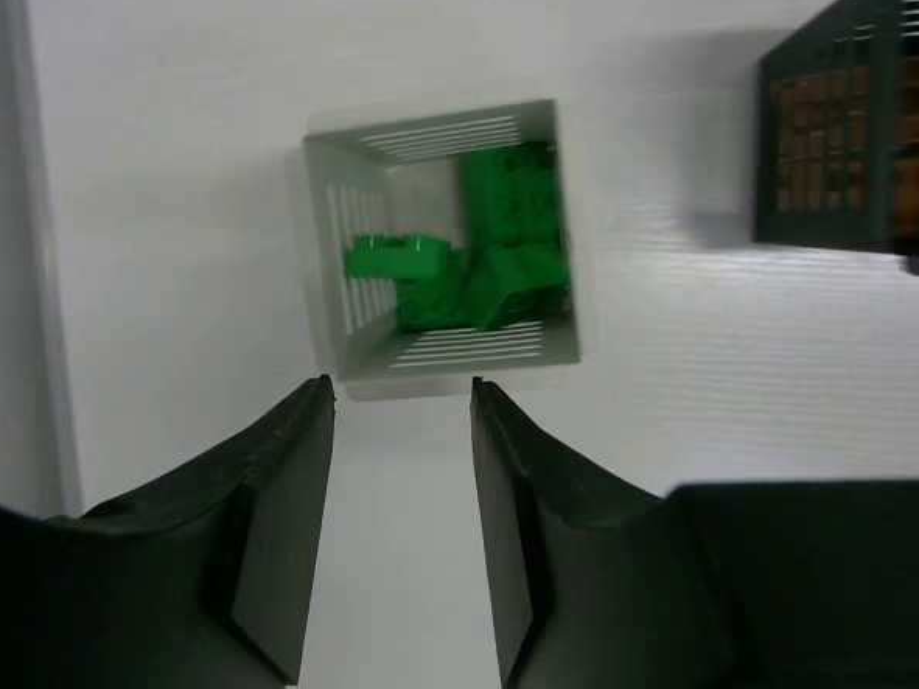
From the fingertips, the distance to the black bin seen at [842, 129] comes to 0.15 meters.
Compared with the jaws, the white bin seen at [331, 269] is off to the left.
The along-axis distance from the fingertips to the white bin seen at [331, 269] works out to 0.05 meters.
